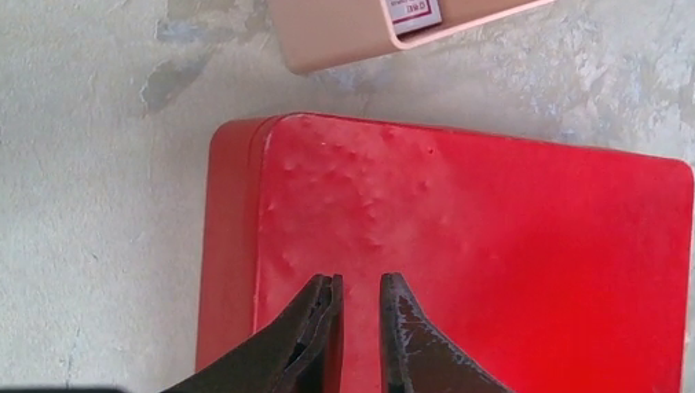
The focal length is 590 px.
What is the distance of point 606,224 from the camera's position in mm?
277

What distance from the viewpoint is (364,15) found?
7.83 inches

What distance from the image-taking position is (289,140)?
0.200 metres

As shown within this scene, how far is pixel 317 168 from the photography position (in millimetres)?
205

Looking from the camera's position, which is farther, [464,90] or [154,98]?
[464,90]

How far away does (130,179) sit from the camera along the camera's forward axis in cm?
24.2

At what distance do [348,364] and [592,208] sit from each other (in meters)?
0.139

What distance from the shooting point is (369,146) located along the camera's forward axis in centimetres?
21.3

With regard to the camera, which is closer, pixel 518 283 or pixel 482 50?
pixel 518 283

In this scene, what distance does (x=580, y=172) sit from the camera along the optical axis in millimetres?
266

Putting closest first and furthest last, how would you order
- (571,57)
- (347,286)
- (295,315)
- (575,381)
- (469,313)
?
(295,315) < (347,286) < (469,313) < (575,381) < (571,57)

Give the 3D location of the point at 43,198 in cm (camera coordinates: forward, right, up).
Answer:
(22.9, -11.3, -0.1)

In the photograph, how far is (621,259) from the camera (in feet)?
0.930

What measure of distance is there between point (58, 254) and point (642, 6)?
0.375 m

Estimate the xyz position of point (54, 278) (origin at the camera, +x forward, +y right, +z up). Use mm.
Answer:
(232, -110, -31)

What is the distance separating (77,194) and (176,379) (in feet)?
0.286

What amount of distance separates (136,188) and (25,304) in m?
0.058

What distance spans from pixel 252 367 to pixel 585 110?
13.02 inches

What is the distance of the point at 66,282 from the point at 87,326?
0.019 meters

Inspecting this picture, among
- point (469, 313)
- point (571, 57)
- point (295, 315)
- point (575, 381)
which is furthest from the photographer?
point (571, 57)

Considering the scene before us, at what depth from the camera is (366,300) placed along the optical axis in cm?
21.7

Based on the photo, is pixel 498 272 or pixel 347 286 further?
pixel 498 272

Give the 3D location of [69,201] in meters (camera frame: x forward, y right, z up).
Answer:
(0.233, -0.105, -0.002)
